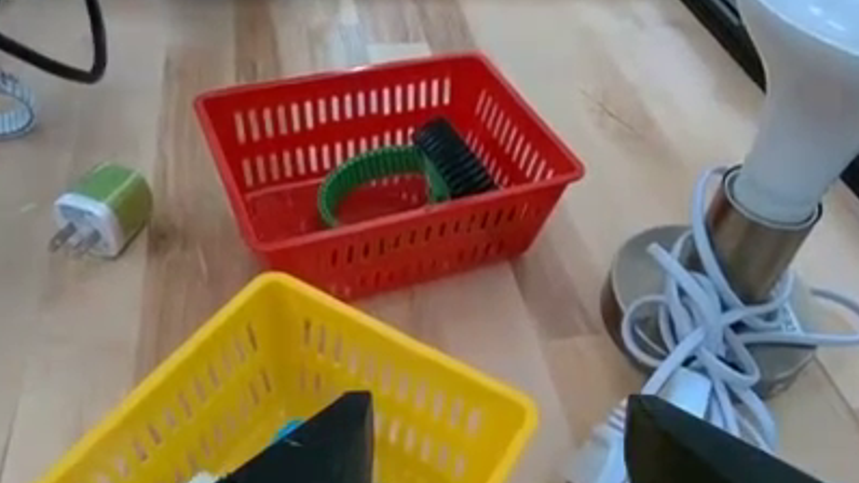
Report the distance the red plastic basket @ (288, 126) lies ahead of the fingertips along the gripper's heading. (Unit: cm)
26.8 centimeters
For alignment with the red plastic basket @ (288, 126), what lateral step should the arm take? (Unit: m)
left by 0.086 meters
